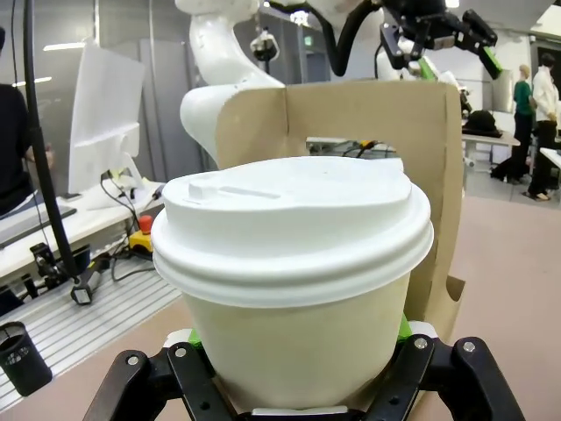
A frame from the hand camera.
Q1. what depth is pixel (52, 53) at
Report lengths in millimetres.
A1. 2070 millimetres

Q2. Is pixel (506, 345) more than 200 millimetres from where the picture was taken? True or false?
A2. True

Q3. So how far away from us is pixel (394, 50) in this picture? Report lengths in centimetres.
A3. 31.5 centimetres

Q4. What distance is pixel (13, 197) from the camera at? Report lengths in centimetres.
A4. 92.6 centimetres

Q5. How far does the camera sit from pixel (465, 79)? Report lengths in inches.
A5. 183.5 inches

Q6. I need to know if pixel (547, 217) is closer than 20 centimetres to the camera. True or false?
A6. False

